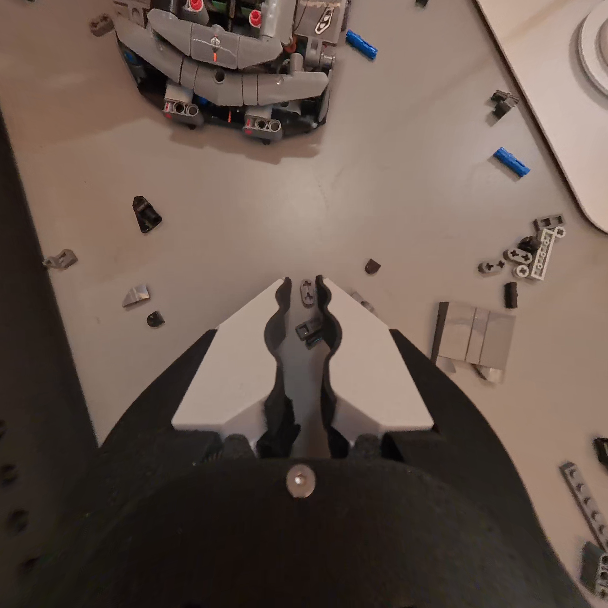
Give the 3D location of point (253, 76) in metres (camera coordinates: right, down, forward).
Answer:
(-0.027, -0.122, 0.136)

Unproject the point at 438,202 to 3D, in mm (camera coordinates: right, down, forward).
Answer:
(87, -66, 164)

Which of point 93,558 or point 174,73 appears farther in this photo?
point 174,73

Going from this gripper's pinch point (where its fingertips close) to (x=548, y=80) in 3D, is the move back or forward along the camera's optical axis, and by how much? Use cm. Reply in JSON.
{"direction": "forward", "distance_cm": 1.9}

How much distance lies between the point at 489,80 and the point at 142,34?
0.216 meters

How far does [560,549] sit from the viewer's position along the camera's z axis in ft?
0.470

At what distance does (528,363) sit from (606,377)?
4.8 centimetres

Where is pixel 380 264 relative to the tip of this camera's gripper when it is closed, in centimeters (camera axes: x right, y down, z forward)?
(4.7, -1.0, 0.6)

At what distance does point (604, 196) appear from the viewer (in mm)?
164

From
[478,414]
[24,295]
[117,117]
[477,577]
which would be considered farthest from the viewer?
[117,117]

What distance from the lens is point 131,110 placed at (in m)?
0.164

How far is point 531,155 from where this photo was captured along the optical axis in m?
0.170

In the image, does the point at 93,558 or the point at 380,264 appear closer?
the point at 93,558

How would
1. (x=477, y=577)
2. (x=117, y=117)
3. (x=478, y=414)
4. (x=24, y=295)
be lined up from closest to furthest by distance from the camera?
(x=477, y=577)
(x=478, y=414)
(x=24, y=295)
(x=117, y=117)

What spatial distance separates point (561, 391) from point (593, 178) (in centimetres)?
13.8

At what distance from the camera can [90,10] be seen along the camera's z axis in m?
0.171

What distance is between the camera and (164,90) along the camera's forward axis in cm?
16.1

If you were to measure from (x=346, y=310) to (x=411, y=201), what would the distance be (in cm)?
10.4

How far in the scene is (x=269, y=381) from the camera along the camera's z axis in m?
0.074

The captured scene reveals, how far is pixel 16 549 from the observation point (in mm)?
117

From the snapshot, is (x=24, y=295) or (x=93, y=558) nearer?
(x=93, y=558)

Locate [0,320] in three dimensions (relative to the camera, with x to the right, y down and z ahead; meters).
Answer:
(-0.155, 0.008, 0.131)

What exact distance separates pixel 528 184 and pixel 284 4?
0.177 metres

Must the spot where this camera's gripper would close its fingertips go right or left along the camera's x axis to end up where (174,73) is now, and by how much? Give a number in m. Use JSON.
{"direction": "left", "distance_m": 0.071}

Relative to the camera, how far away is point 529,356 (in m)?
0.155

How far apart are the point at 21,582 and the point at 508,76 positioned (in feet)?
1.296

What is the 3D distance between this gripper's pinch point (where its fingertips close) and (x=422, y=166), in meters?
0.108
